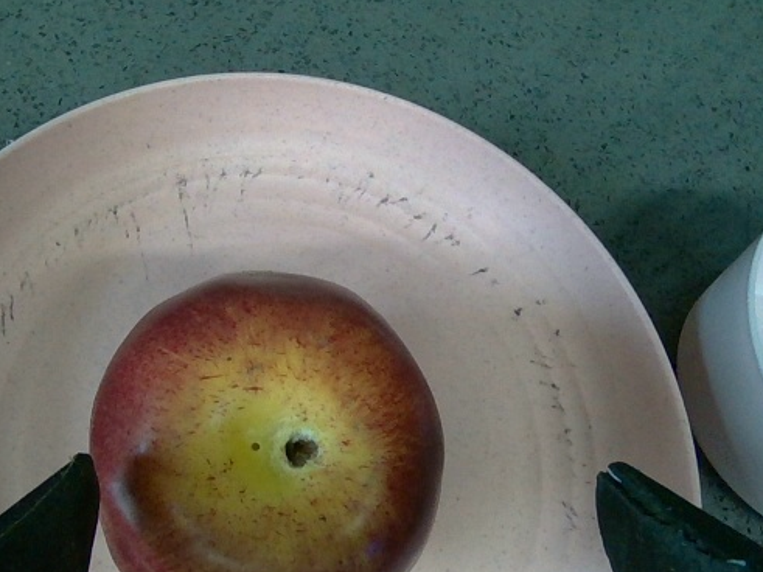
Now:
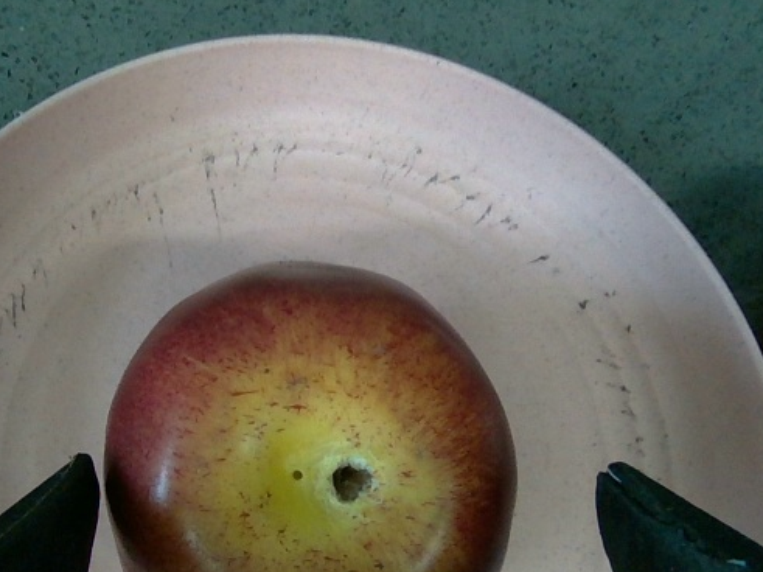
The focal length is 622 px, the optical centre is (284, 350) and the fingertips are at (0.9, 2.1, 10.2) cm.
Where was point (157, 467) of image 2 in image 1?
[137, 440]
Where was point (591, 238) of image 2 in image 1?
[523, 253]
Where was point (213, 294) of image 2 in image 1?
[184, 298]
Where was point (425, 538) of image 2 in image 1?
[361, 495]
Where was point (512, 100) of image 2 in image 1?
[451, 131]
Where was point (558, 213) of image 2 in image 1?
[495, 231]
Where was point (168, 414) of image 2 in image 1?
[146, 396]
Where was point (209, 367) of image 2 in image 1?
[180, 356]
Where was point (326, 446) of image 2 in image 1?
[279, 421]
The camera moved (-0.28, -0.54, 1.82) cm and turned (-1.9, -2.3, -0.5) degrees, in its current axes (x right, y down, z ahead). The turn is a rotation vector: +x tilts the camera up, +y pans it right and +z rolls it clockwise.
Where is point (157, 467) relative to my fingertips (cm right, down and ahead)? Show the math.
In image 1: (137, 440)
Lens distortion: small
Corrected for the turn = (137, 440) rotated by (1.9, 2.3, 0.5) degrees = (163, 417)
Shift in y = 417 - 467 = -50 px
Pixels from centre = 417 - 350 = 67 px
Depth = (focal length * move down - pixels from centre * move ahead) / shift = (622 * (-0.54) - 67 * 1.82) / (-50) = (-335.88 - 121.94) / (-50) = -457.82 / (-50) = 9.2 cm
Right of the camera = (x - centre x) * depth / focal length = (157 - 284) * 9.2 / 622 = -1.9 cm
Down from the camera = (y - centre y) * depth / focal length = (467 - 350) * 9.2 / 622 = 1.7 cm
From the fingertips = (right, down, depth) - fingertips = (-1.9, 1.7, 9.2) - (0.9, 2.1, 10.2) = (-2.8, -0.4, -1.0) cm
Between the fingers? maybe
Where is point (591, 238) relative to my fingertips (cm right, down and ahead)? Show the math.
In image 1: (523, 253)
Lens distortion: small
Corrected for the turn = (523, 253) rotated by (1.9, 2.3, 0.5) degrees = (555, 232)
Shift in x = 555 - 591 = -36 px
Pixels from centre = 555 - 284 = 271 px
Depth = (focal length * move right - pixels from centre * move ahead) / shift = (622 * (-0.28) - 271 * 1.82) / (-36) = (-174.16 - 493.22) / (-36) = -667.38 / (-36) = 18.5 cm
Right of the camera = (x - centre x) * depth / focal length = (591 - 284) * 18.5 / 622 = 9.1 cm
Down from the camera = (y - centre y) * depth / focal length = (238 - 350) * 18.5 / 622 = -3.3 cm
From the fingertips = (right, down, depth) - fingertips = (9.1, -3.3, 18.5) - (0.9, 2.1, 10.2) = (8.2, -5.4, 8.3) cm
Between the fingers? no
